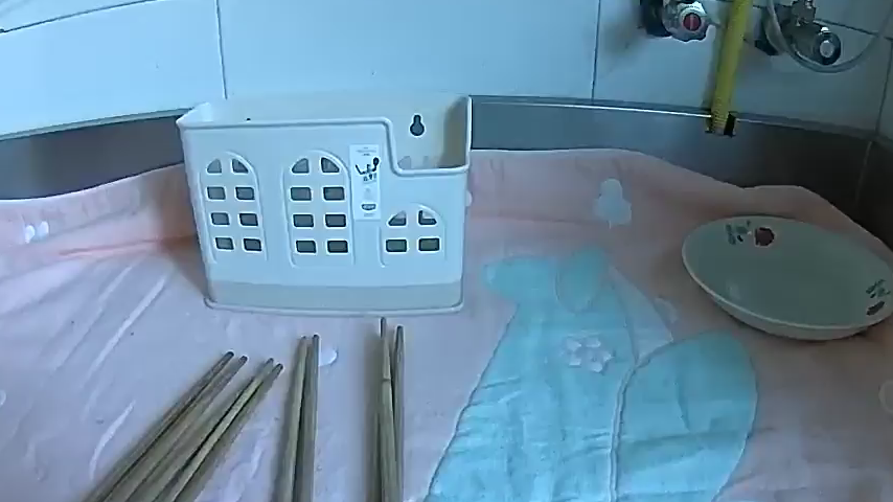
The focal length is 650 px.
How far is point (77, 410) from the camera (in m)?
0.358
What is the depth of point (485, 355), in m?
0.418
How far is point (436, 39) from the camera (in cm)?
51.4
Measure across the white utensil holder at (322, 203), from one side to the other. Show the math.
Real size: about 15.5 cm
Edges: (324, 95), (324, 312)
Size in pixels = 312 - 95 = 217 px
